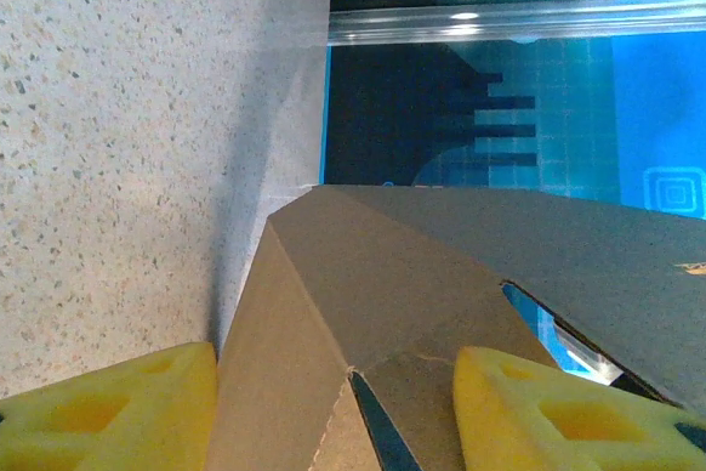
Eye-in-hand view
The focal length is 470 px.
left or right to line up w/ the paper box at (x=377, y=272)?
[a] right [b] left
Answer: a
Would the gripper still be short of the paper box at (x=377, y=272) after advancing 2 cm in the direction it points?
[a] No [b] Yes
Answer: b
